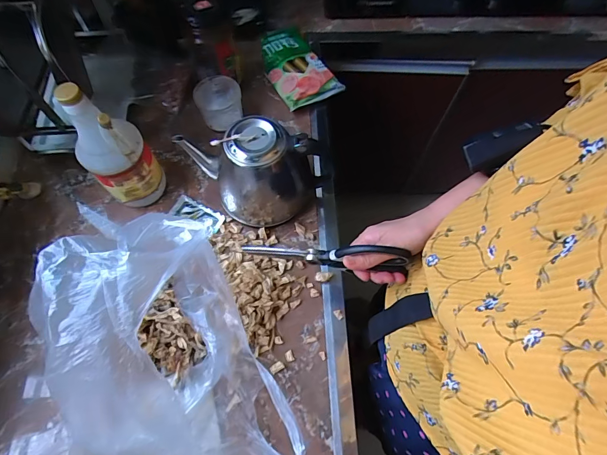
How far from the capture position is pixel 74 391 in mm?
340

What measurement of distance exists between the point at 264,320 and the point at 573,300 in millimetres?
384

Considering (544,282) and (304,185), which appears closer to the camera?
(544,282)

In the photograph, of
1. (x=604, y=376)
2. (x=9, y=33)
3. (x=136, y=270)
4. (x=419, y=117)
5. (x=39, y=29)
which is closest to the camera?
(x=604, y=376)

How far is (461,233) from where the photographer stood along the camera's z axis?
1.084 ft

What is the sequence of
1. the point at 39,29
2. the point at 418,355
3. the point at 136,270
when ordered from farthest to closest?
the point at 39,29 → the point at 418,355 → the point at 136,270

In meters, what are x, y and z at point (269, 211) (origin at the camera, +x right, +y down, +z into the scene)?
(-0.054, -0.026, 0.564)

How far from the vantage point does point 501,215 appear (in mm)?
283

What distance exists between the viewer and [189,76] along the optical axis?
65.4 centimetres

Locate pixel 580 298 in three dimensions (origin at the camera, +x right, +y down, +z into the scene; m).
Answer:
(0.148, 0.038, 0.190)

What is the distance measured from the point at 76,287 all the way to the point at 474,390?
342 mm

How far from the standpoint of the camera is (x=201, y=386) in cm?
42.9

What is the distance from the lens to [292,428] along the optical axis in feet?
1.34

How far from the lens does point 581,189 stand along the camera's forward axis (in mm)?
207

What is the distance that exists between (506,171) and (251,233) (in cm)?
37.9

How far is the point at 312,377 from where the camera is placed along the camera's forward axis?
48.6 cm

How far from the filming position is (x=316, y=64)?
0.69m

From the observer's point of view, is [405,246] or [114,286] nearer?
[114,286]

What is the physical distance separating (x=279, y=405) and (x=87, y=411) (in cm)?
20.2

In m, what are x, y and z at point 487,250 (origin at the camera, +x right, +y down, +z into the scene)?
(0.150, 0.019, 0.290)

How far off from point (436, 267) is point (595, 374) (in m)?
0.18

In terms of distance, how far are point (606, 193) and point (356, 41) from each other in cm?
70.4

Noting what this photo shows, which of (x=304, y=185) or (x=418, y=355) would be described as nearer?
(x=418, y=355)
